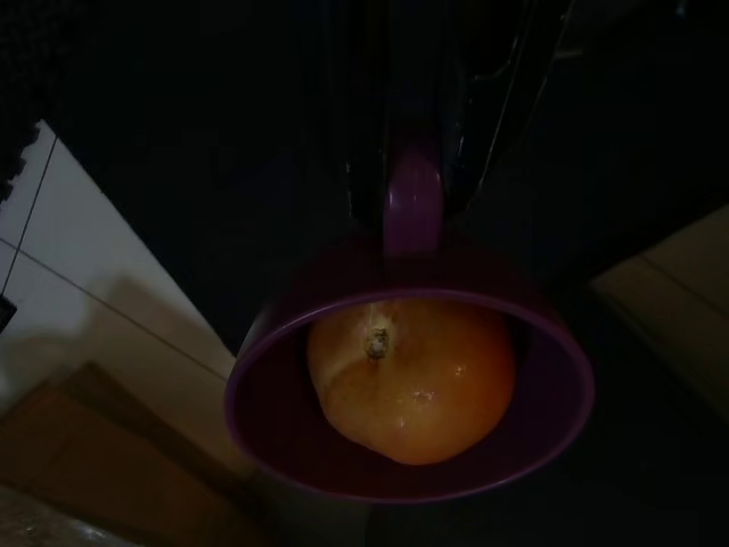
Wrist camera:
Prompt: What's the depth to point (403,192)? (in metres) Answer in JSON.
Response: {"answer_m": 0.072}

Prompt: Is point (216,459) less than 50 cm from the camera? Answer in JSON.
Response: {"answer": false}

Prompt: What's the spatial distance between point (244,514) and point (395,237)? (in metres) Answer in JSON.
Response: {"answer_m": 0.940}

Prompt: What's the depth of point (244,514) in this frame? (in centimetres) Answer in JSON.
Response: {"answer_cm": 86.2}

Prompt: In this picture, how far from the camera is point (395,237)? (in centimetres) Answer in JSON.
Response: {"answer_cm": 7.9}

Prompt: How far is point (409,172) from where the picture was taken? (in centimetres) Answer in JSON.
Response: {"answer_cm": 7.2}

